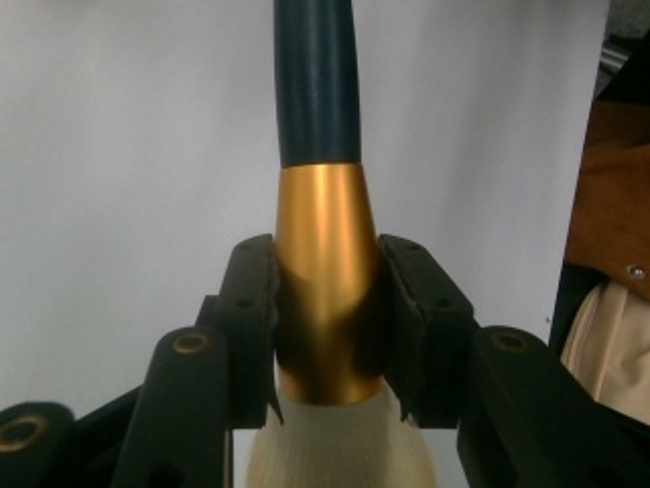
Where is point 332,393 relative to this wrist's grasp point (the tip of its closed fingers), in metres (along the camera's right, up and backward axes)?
(0.002, -0.020, 0.031)

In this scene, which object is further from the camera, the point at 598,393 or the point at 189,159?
the point at 598,393

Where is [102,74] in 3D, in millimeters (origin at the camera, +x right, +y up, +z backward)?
(-110, 84, -209)

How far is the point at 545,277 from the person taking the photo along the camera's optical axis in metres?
0.23

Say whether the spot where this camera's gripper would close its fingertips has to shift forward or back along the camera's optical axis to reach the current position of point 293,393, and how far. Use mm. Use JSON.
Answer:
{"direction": "back", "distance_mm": 29}

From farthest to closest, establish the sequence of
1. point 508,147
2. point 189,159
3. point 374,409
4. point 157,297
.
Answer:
point 508,147, point 189,159, point 157,297, point 374,409

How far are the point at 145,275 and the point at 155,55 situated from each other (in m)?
0.11

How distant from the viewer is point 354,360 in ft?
0.27

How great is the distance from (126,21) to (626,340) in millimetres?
321

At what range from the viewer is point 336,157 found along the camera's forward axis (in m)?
0.07

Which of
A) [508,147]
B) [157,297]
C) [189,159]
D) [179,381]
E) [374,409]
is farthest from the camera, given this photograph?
[508,147]

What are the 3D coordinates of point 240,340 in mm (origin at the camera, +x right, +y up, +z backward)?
(-13, -15, -68)

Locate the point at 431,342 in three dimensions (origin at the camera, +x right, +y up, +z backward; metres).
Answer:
(0.016, -0.015, -0.070)

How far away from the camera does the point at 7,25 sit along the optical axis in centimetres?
20.6

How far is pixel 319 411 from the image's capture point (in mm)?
84

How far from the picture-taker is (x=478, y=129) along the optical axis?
0.24 metres

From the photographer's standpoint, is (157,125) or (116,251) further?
(157,125)

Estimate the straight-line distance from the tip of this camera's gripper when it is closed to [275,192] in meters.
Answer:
0.10

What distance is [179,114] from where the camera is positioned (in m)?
0.21

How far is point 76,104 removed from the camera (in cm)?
20.1

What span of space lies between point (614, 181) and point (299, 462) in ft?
1.07

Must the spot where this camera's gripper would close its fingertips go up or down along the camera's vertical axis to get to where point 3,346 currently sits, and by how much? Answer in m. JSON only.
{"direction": "down", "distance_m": 0.034}

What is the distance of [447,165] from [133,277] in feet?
0.54

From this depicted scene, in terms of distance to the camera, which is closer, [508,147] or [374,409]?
[374,409]

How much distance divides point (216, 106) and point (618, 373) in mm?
256

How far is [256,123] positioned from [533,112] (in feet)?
0.50

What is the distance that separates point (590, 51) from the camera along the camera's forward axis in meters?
0.28
